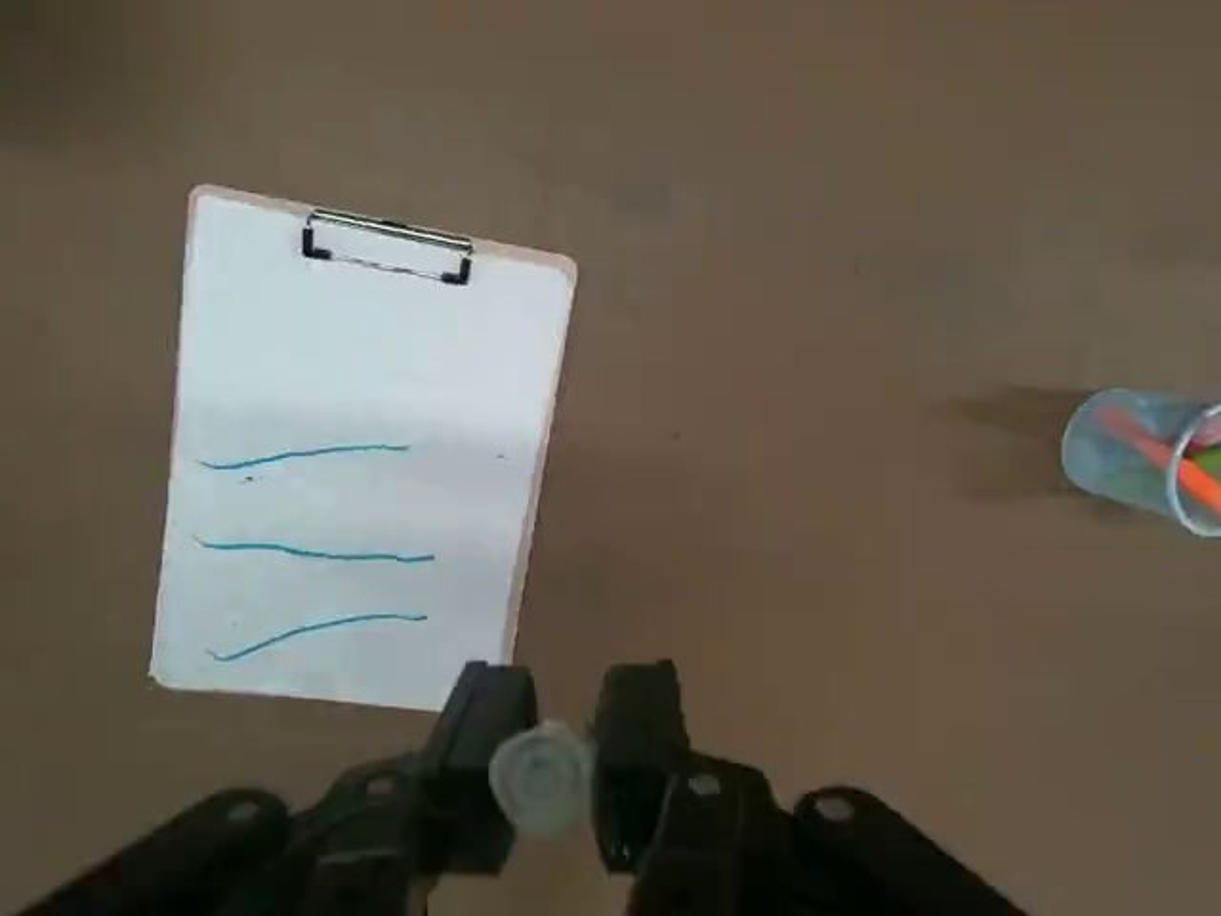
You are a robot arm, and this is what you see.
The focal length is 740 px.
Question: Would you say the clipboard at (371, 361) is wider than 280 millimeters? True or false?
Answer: False

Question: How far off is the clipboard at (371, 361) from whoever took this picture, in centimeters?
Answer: 44.4 centimeters or so.

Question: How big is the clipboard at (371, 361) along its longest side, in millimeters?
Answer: 308 millimeters end to end.

